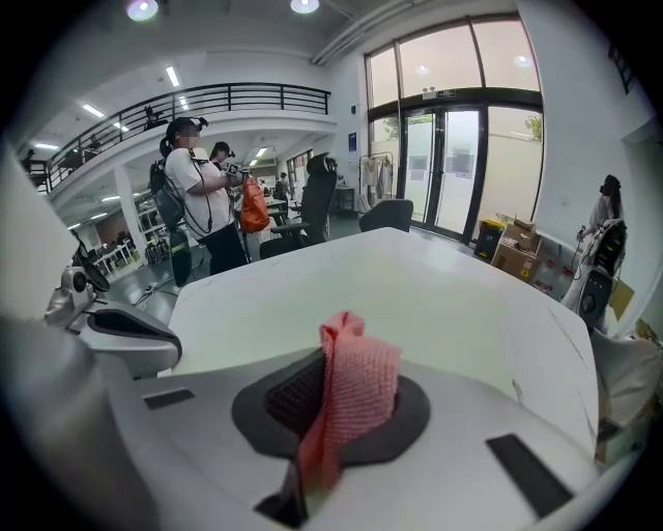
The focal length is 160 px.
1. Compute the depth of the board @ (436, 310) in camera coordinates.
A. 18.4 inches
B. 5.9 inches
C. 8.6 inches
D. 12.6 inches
C. 8.6 inches
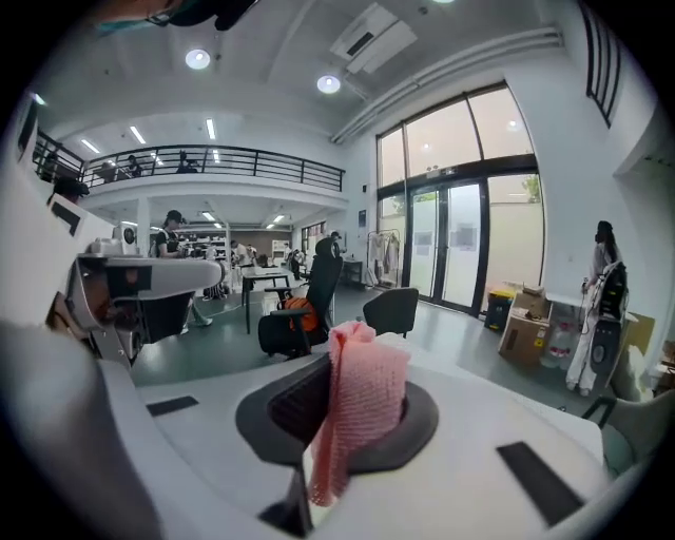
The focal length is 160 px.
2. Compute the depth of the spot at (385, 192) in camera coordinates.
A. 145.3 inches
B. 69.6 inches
A. 145.3 inches
